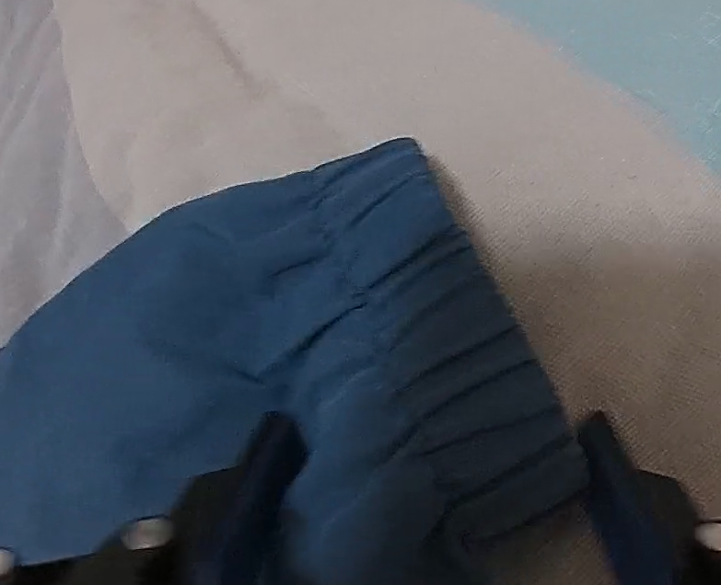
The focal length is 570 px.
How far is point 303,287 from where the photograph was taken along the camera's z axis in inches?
5.33

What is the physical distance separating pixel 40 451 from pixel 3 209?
160 mm

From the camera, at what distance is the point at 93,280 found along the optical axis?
0.537ft

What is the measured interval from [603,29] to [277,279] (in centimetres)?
13.5

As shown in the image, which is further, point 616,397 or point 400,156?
point 400,156

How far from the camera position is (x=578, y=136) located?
0.491ft

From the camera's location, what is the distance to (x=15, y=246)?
0.230 metres

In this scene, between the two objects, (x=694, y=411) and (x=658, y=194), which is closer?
(x=694, y=411)

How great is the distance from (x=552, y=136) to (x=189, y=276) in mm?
108

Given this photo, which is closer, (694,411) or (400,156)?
(694,411)

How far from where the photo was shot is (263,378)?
131mm

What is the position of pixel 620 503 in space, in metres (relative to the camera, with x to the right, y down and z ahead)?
(0.043, 0.036, 0.083)

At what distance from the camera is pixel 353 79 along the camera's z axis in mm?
185

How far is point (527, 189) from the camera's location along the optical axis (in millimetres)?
148

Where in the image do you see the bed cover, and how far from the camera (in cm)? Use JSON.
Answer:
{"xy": [703, 53], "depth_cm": 14.7}

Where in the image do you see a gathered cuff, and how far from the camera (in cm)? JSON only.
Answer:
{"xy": [427, 311], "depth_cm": 11.8}

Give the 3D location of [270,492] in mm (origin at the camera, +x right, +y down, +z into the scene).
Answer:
(-17, 36, 99)

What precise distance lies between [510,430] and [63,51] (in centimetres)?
32.2

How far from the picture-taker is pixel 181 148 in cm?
20.9
